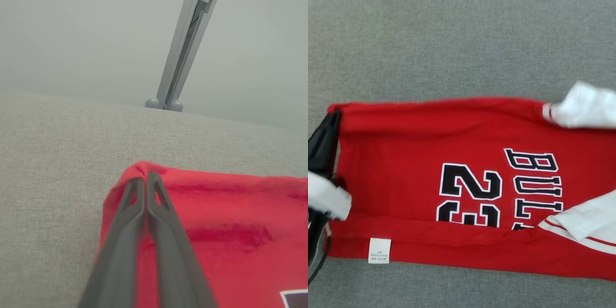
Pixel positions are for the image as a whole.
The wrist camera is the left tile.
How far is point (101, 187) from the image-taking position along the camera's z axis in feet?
0.627

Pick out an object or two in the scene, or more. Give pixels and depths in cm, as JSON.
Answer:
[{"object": "red cloth", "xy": [200, 213], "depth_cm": 17.3}]

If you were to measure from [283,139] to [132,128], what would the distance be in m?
0.270

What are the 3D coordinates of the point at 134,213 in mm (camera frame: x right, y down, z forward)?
(-7, 22, 78)

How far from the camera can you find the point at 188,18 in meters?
0.482

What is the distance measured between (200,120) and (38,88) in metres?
0.458

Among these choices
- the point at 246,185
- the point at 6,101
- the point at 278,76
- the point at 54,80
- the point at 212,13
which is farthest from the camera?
the point at 278,76

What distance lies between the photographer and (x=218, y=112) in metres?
0.685

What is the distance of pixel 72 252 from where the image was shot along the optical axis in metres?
0.146

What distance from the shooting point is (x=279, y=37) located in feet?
1.735

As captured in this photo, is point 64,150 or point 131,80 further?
point 131,80

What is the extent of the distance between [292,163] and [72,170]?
29.7 centimetres

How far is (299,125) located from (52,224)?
0.850 metres

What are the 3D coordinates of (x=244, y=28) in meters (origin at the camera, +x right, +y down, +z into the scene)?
(0.224, -0.307, 0.510)

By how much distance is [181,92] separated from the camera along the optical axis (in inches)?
24.68

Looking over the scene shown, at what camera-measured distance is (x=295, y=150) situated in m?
0.345

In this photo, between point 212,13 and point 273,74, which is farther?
point 273,74

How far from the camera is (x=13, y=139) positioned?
21.2 centimetres
